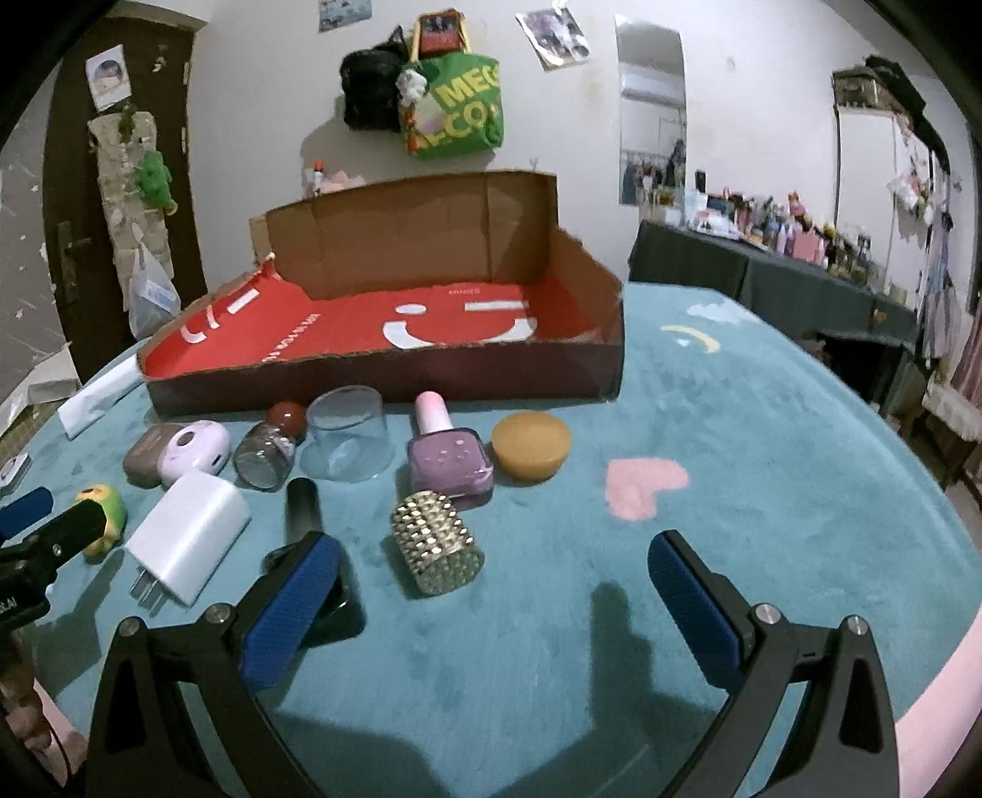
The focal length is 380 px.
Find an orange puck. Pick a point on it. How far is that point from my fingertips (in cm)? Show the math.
Where the fingertips would meet: at (495, 529), depth ≈ 12.9 cm
Orange puck: at (532, 450), depth ≈ 16.6 cm
Ahead = object depth − fingertip depth = 16.6 − 12.9 = 3.7 cm
Right of the fingertips ≈ 1.7 cm
Down from the fingertips ≈ -2.5 cm
Total distance = √(ahead² + right² + down²) = √(3.7² + 1.7² + (-2.5)²) = 4.8 cm
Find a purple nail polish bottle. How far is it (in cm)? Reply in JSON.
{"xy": [452, 461], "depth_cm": 15.7}
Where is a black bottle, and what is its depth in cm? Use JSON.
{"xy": [303, 510], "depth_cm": 13.9}
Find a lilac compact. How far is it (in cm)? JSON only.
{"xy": [194, 455], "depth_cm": 15.9}
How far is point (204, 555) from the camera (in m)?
0.118
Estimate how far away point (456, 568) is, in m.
0.120
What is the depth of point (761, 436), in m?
0.189
